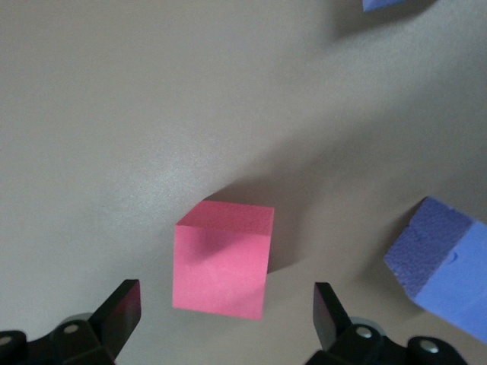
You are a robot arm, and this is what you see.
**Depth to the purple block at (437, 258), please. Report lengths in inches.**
6.9 inches

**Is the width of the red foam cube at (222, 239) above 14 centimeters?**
No

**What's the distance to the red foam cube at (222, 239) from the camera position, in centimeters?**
18.2 centimeters

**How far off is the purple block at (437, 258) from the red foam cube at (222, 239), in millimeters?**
130 millimeters

